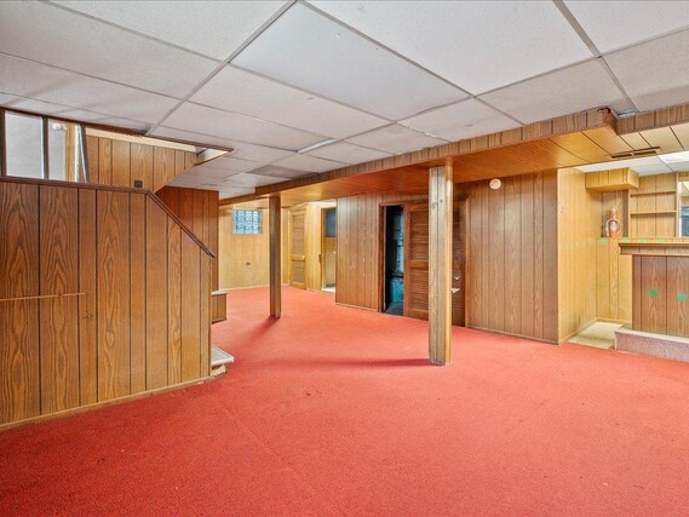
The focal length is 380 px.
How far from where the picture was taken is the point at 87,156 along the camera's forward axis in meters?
3.34

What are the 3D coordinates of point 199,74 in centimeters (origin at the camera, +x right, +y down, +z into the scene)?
(-79, -100, 210)

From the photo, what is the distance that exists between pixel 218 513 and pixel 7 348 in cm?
194

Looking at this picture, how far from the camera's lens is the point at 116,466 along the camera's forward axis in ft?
7.05

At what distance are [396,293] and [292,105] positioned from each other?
486cm

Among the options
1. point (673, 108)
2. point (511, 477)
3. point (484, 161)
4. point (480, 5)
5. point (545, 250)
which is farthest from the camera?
point (545, 250)

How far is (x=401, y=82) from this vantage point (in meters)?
2.16

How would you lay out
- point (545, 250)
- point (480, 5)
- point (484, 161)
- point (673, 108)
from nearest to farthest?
point (480, 5) < point (673, 108) < point (484, 161) < point (545, 250)

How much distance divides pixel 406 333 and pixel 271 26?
4.17 meters

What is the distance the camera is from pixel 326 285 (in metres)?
9.70

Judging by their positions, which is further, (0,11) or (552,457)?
(552,457)

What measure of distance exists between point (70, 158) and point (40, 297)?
141 centimetres

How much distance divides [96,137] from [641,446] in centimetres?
463

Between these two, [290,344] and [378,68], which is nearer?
[378,68]

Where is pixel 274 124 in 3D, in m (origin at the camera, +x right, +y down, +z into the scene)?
(-0.53, -1.03, 2.94)

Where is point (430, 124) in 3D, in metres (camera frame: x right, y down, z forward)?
(0.66, -1.03, 2.88)

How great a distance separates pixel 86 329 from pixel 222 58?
86.3 inches

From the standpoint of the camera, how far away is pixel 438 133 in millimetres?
3124

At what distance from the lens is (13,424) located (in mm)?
2611

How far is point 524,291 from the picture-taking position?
4.77m

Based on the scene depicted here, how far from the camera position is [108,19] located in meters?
1.60

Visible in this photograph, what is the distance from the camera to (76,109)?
2.68 metres

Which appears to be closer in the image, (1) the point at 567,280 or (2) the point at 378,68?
(2) the point at 378,68
